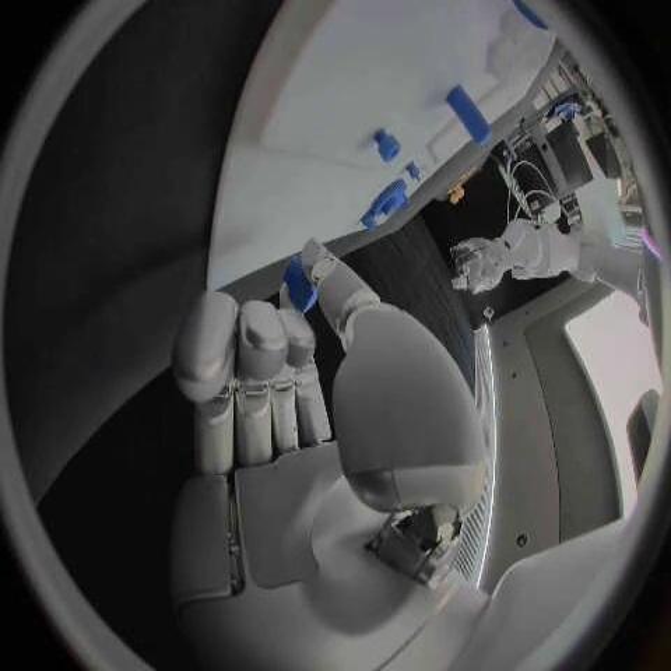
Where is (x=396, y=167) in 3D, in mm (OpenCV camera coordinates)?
(75, -150, 172)

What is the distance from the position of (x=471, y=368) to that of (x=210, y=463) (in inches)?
93.75

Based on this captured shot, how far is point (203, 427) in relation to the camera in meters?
0.07

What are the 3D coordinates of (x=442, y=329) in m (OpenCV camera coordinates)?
(0.990, -0.037, 1.483)

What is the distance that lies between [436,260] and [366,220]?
2176 millimetres

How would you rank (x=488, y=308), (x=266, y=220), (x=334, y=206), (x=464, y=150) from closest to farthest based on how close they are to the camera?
(x=266, y=220) → (x=334, y=206) → (x=464, y=150) → (x=488, y=308)

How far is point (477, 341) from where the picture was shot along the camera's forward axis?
2039 millimetres

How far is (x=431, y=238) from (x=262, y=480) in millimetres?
2661

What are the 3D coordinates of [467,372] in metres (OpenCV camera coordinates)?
(1.427, 0.317, 1.630)

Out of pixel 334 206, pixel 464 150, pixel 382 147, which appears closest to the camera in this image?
pixel 382 147

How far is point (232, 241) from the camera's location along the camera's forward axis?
0.11 m

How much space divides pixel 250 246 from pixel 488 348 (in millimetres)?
2636

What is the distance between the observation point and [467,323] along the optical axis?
2079 mm

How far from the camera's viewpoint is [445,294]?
71.01 inches

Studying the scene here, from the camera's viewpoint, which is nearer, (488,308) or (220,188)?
(220,188)

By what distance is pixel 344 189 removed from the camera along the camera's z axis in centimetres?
15.4

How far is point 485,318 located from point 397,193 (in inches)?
109.51

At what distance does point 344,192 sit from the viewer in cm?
15.9

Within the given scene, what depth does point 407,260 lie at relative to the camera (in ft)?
4.71

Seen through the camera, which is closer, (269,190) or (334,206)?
(269,190)

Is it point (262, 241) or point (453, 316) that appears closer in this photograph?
point (262, 241)

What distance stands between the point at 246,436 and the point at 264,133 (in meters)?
0.11

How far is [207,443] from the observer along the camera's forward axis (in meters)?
0.07
